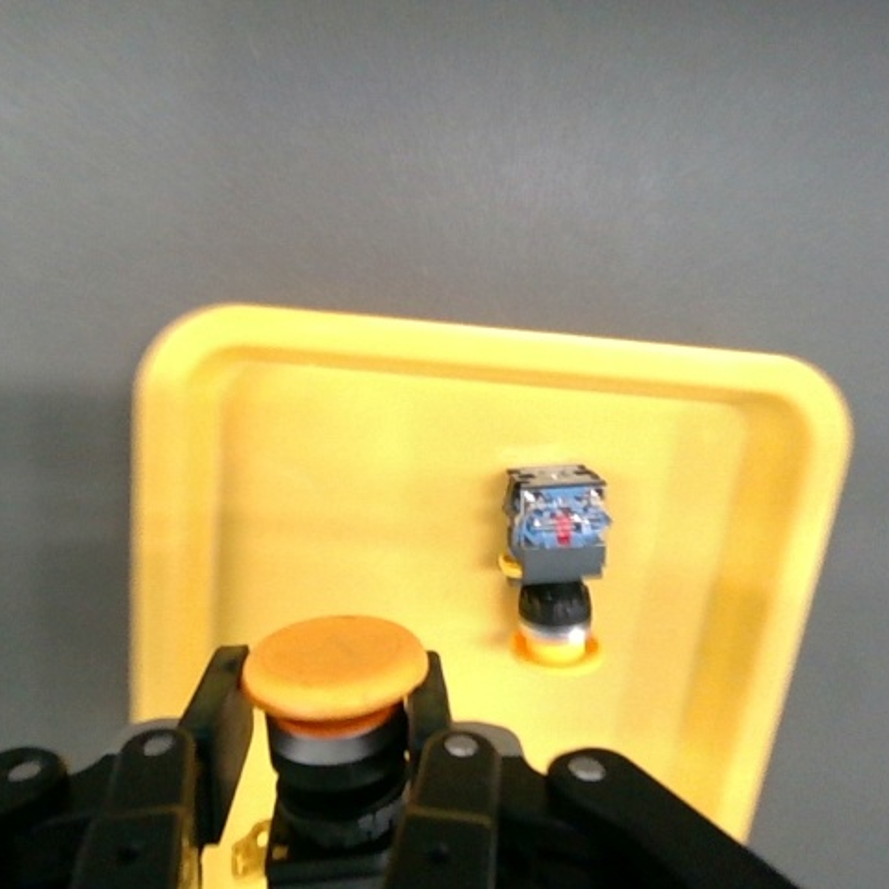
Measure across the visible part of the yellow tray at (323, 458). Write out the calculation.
Physical span ~ 26.8 cm
Edge pixels: (133, 474), (807, 606)
Span in pixels = sqrt((807 - 133)**2 + (606 - 474)**2) = 687 px
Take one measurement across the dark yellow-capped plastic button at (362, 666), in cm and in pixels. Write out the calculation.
Physical span ~ 3.6 cm
Edge pixels: (242, 678), (427, 660)
Span in pixels = sqrt((427 - 242)**2 + (678 - 660)**2) = 186 px
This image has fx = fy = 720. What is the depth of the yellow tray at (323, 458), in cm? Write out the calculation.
Depth = focal length * physical span / span in pixels = 720 * 26.8 / 687 = 28.1 cm
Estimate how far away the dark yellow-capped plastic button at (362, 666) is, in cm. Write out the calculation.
Depth = focal length * physical span / span in pixels = 720 * 3.6 / 186 = 13.9 cm
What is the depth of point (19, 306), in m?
0.279
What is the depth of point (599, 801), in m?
0.101
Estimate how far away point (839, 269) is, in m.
0.280
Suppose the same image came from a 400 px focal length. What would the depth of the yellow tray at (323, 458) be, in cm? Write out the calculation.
Depth = focal length * physical span / span in pixels = 400 * 26.8 / 687 = 15.6 cm
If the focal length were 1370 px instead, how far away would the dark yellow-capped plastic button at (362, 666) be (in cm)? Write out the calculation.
Depth = focal length * physical span / span in pixels = 1370 * 3.6 / 186 = 26.5 cm
